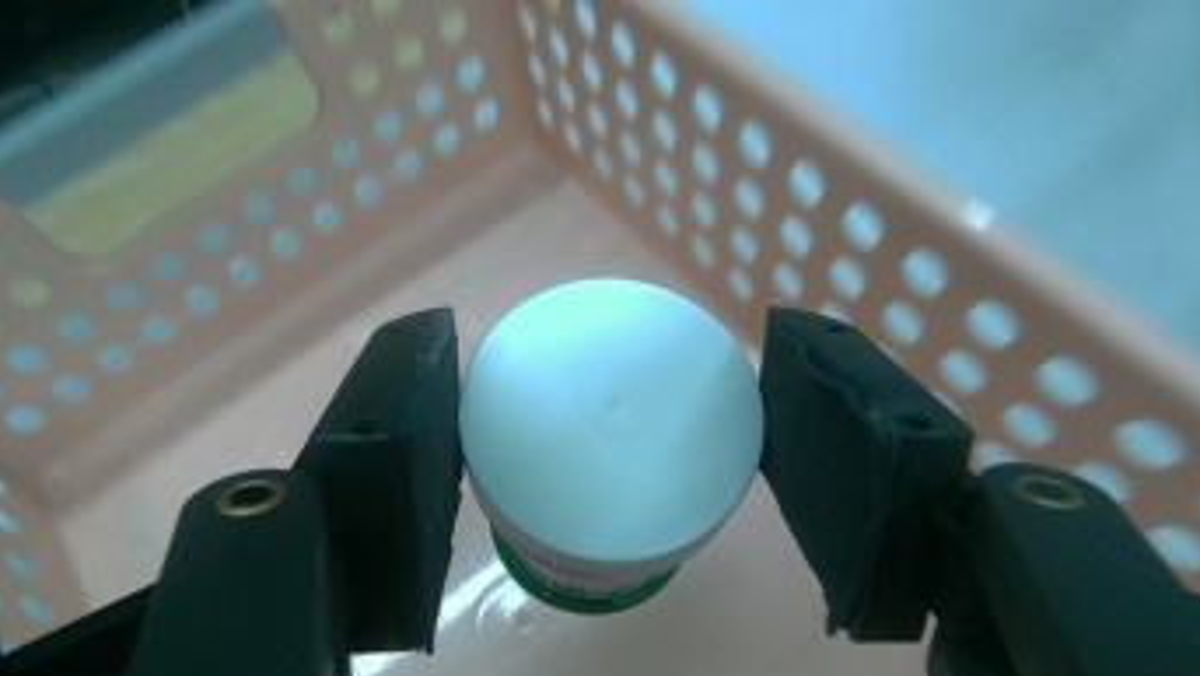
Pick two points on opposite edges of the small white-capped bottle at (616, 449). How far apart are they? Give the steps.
Real size ≈ 4.0 cm
Edges: (493, 325), (708, 541)
Size in the image = √((708 - 493)² + (541 - 325)²) = 305 px
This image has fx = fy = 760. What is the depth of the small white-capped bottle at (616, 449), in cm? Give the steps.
Distance from the camera = focal length · real size / size in the image = 760 · 4.0 / 305 = 10.0 cm
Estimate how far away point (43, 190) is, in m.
0.185
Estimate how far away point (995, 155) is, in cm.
22.8
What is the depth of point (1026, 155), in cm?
22.6
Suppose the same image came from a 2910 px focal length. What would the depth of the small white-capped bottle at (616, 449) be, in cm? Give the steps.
Distance from the camera = focal length · real size / size in the image = 2910 · 4.0 / 305 = 38.2 cm
